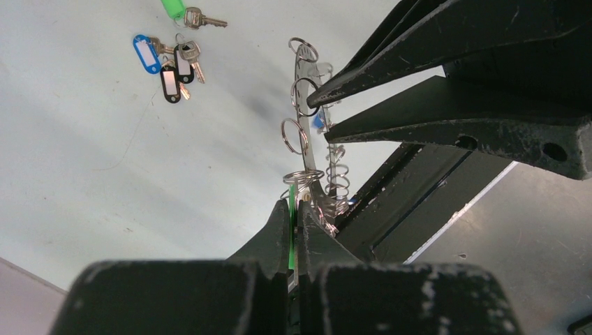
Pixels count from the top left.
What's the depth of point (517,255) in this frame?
about 49.1 centimetres
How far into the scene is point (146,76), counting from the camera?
about 39.5 centimetres
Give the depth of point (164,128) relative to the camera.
about 41.8 centimetres
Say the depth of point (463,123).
about 12.3 centimetres
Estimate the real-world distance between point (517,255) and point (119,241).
about 64.8 centimetres
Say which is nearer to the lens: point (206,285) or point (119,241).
point (206,285)
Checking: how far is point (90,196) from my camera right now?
about 44.9 centimetres
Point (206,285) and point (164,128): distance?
about 42.9 centimetres
